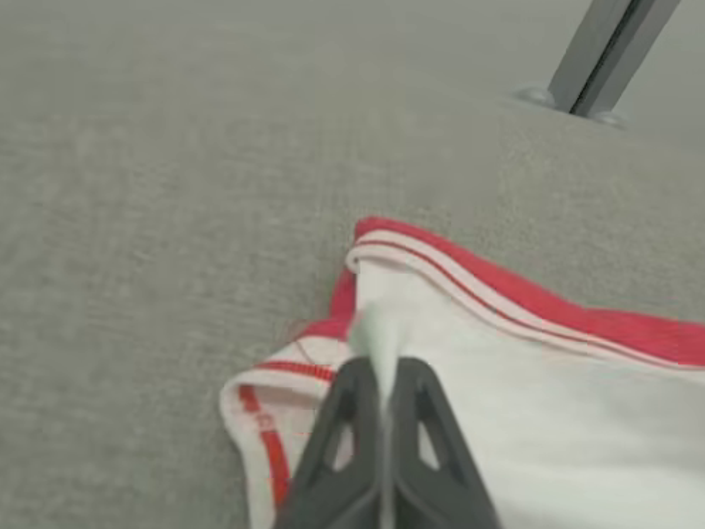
A string stretched from the spot at <478, 195> to the spot at <446, 295> would measure 8.0 centimetres.
Ranking the spot at <579, 436> and the spot at <688, 23> by depth, the farther comes out as the spot at <688, 23>.
The spot at <29, 268> has a depth from the camera of 16.4 centimetres.
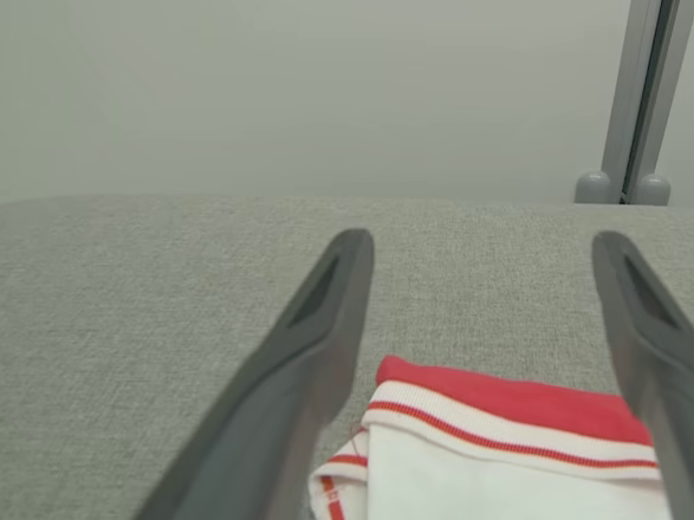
A string stretched from the spot at <552, 119> to the spot at <466, 89> would measure 10.3 centimetres.
Ranking the spot at <276, 149> and the spot at <406, 428> by depth, the farther comes out as the spot at <276, 149>.
The spot at <302, 182> has a depth from the camera of 72.9 centimetres.
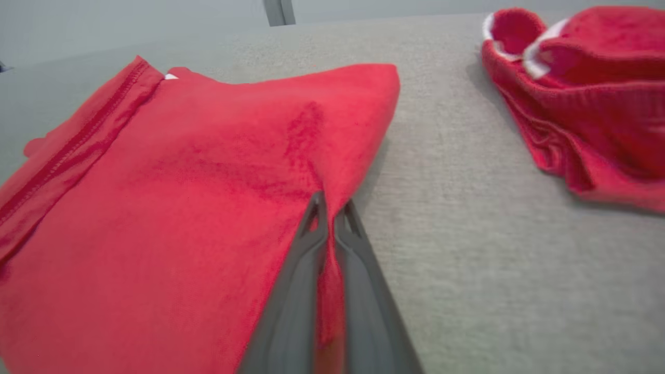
A string stretched from the spot at <187, 127> to the spot at <158, 26> would measure 68.8 centimetres.
Ranking the spot at <57, 191> and the spot at <385, 221> by depth, the farther comes out as the spot at <57, 191>.
The spot at <187, 127> has a depth from the camera of 15.0 centimetres.
